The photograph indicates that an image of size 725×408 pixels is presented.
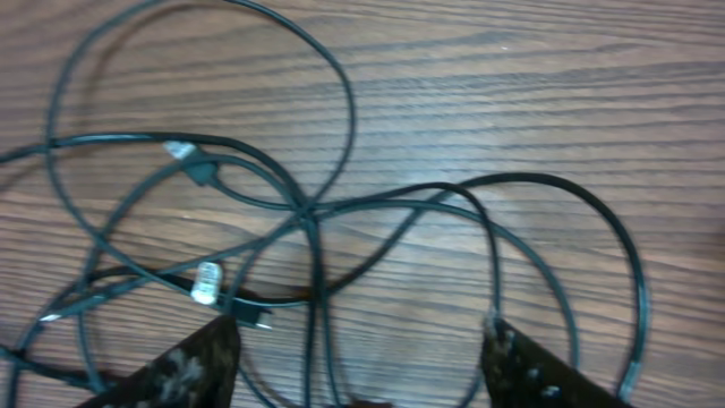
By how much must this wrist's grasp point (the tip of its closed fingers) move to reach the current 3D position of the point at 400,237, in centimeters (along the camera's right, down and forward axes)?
(2.1, -1.6, 11.0)

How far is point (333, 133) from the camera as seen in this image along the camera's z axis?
8.21 inches

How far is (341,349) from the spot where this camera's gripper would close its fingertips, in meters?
0.118

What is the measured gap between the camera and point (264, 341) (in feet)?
0.667

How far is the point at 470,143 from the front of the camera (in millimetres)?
209

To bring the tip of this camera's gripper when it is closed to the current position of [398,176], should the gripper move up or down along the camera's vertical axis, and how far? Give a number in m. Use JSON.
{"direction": "up", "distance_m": 0.050}

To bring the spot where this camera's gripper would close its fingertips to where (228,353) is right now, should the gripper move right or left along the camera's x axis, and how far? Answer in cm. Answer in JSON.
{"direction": "left", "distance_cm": 3.2}

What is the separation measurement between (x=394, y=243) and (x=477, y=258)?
47 mm

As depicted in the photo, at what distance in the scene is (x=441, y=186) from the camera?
0.206 meters

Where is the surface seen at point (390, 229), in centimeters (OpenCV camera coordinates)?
(1.5, 1.4, 20.6)

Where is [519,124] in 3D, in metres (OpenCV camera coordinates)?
(0.089, -0.046, 0.209)

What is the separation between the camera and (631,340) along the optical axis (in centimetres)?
20.3

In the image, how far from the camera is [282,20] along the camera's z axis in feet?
0.691

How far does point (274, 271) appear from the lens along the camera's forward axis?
0.205m

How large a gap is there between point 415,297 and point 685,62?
20.6 centimetres

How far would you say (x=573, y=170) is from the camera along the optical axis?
20.8cm

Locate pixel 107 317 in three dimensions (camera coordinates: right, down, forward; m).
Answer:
(-0.144, 0.063, 0.204)

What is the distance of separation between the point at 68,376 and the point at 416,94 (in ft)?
0.818

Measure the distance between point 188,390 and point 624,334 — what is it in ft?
0.743

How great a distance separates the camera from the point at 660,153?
20.8 cm

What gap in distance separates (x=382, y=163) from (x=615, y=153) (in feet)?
0.438

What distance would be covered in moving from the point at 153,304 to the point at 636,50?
31.1 centimetres
